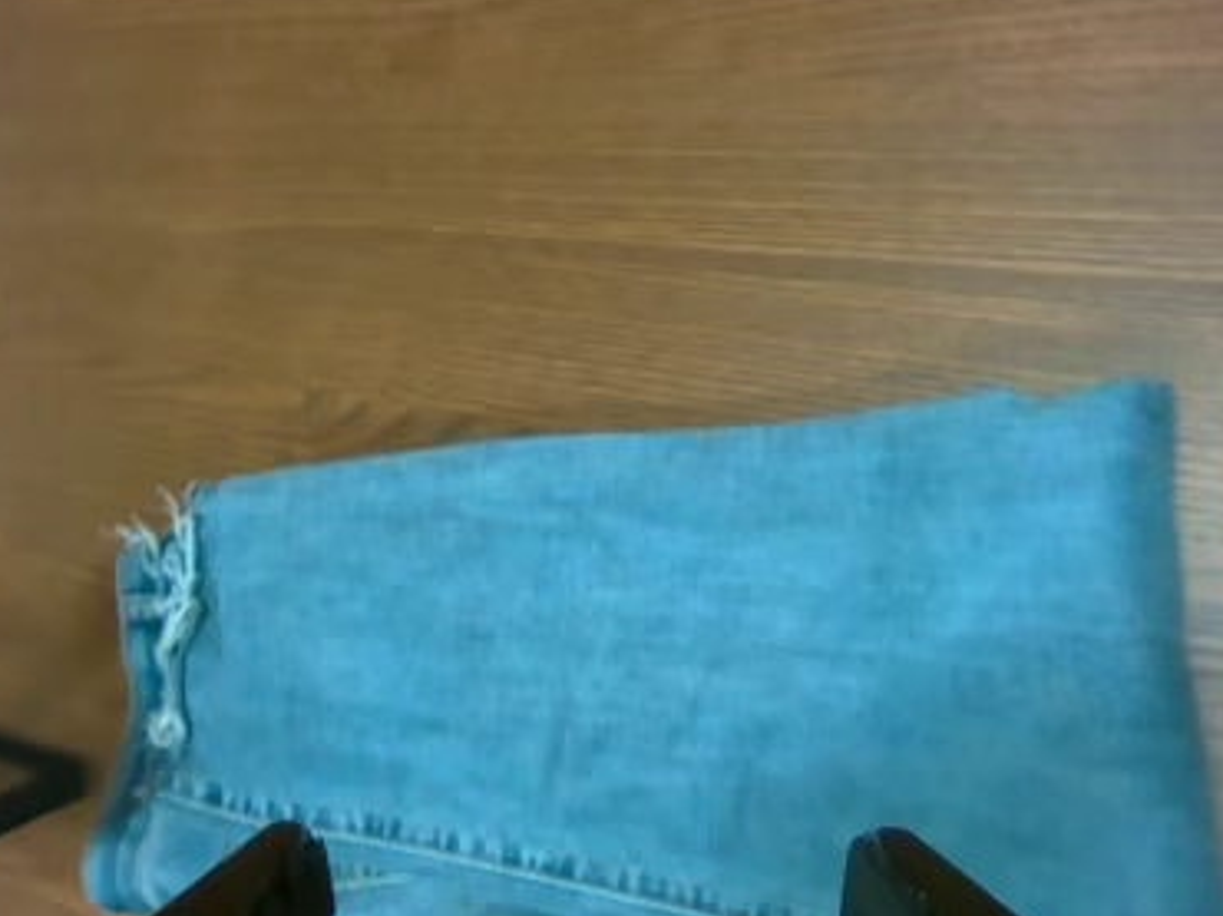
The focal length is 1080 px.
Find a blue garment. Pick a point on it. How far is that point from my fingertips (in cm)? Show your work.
Where the fingertips would meet: pixel (579, 882), depth ≈ 9.5 cm
Blue garment: pixel (596, 663), depth ≈ 44.4 cm
Forward = object depth - fingertip depth = 44.4 - 9.5 = 34.9 cm
Right of the fingertips ≈ 0.6 cm
Down from the fingertips ≈ 3.7 cm
Distance = √(forward² + right² + down²) = √(34.9² + 0.6² + 3.7²) = 35.1 cm
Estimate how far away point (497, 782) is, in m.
0.448
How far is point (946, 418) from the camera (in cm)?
41.4
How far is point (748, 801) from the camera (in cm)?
40.9
